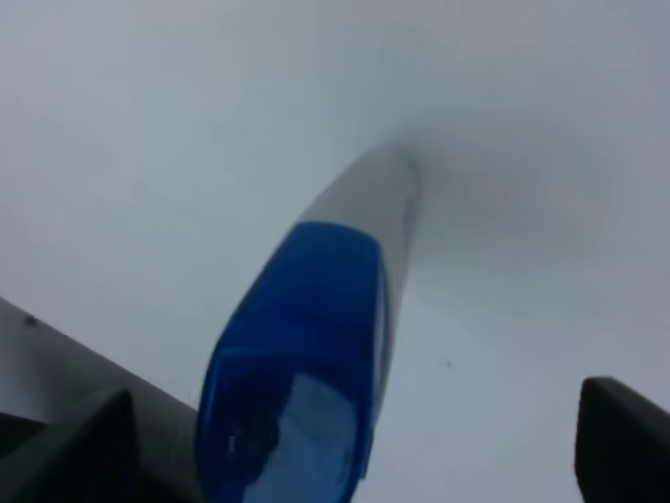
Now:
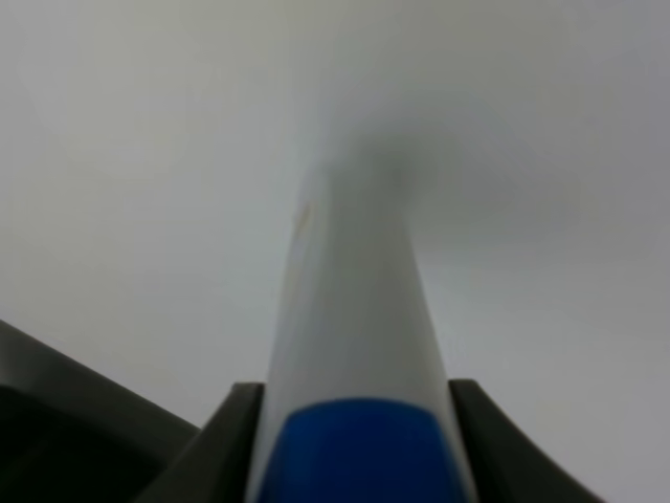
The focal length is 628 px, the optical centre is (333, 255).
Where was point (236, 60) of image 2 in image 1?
[285, 112]
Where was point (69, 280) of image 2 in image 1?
[144, 296]
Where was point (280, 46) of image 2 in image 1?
[319, 100]
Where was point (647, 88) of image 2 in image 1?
[610, 126]
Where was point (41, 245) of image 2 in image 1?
[124, 266]
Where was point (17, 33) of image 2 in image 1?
[121, 95]
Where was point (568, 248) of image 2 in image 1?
[559, 262]
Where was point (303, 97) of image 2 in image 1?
[337, 140]
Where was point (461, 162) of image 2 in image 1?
[464, 189]
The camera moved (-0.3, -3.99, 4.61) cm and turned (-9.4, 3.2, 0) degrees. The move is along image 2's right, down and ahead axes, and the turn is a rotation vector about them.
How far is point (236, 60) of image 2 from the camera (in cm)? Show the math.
In image 1: (285, 112)
Lens distortion: small
Corrected for the turn = (285, 112) rotated by (9.4, -3.2, 0) degrees = (246, -3)
Parallax in y = -3 - 60 = -63 px
Pixels from centre = -3 - 255 = -258 px
Depth = (focal length * move down - pixels from centre * move ahead) / parallax = (628 * (-3.99) - (-258) * 4.61) / (-63) = (-2505.72 - (-1189.38)) / (-63) = -1316.34 / (-63) = 20.9 cm
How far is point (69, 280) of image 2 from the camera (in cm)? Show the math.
In image 1: (144, 296)
Lens distortion: small
Corrected for the turn = (144, 296) rotated by (9.4, -3.2, 0) degrees = (104, 192)
Parallax in y = 192 - 280 = -88 px
Pixels from centre = 192 - 255 = -63 px
Depth = (focal length * move down - pixels from centre * move ahead) / parallax = (628 * (-3.99) - (-63) * 4.61) / (-88) = (-2505.72 - (-290.43)) / (-88) = -2215.29 / (-88) = 25.2 cm
